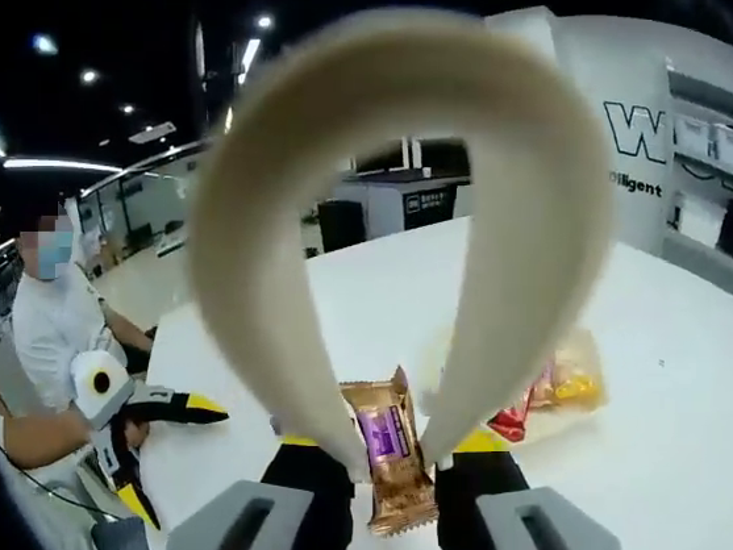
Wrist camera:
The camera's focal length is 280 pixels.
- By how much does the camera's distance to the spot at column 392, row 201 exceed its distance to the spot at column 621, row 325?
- Approximately 1977 mm
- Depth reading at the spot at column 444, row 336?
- Approximately 351 mm
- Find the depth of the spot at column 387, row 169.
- Approximately 3085 mm
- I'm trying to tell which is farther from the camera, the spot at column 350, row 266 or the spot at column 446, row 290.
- The spot at column 350, row 266
